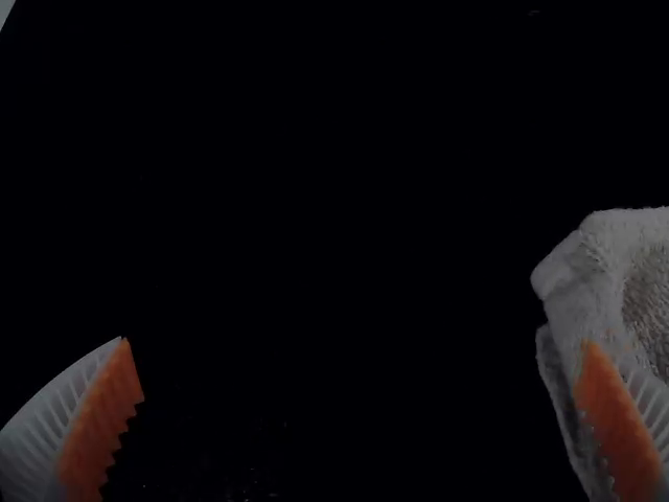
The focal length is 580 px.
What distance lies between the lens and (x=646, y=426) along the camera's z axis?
2.93 inches

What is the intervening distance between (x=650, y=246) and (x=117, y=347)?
0.130m

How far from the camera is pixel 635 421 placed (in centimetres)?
7.6

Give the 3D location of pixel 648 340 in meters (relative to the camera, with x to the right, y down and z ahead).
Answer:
(0.070, 0.020, 0.126)

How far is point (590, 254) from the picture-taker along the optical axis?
0.129m

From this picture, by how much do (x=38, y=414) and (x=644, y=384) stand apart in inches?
3.90

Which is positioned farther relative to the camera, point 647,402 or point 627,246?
point 627,246

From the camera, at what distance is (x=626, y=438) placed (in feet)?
0.256

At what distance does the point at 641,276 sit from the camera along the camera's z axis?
132 mm

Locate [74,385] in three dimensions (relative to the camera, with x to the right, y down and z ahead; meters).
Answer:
(-0.049, 0.021, 0.085)

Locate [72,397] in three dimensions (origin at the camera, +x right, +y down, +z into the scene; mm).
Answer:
(-49, 23, 82)

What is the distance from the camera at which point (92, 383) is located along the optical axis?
86 mm

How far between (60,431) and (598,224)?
0.419 feet

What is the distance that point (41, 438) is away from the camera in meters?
0.071

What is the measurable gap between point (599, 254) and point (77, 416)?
0.117m

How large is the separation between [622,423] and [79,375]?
0.298 feet

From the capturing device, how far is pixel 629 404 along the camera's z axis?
0.080 metres

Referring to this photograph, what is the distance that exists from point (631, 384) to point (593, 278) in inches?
1.72

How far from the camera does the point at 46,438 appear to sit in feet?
0.236
